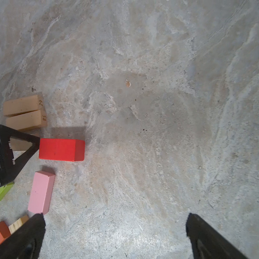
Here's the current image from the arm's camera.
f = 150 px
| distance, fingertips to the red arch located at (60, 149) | 14 centimeters. |
